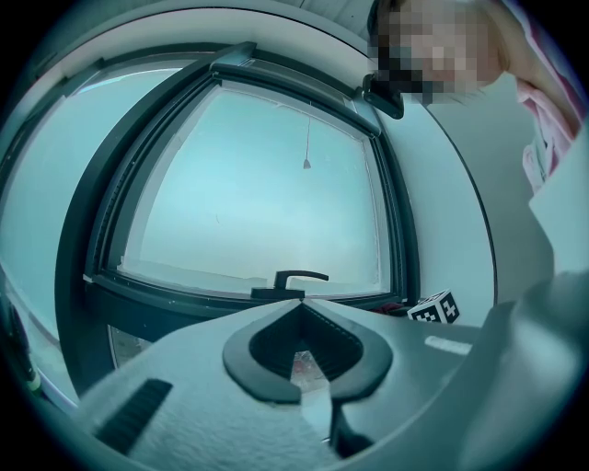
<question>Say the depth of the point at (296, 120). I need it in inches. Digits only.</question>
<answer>19.2</answer>
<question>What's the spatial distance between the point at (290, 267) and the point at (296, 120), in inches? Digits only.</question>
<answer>22.7</answer>
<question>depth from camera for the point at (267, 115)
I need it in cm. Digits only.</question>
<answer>43.8</answer>
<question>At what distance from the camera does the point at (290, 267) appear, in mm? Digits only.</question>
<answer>341</answer>
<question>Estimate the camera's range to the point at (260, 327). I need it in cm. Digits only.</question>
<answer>6.7</answer>
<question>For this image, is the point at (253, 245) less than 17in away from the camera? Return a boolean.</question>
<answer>true</answer>
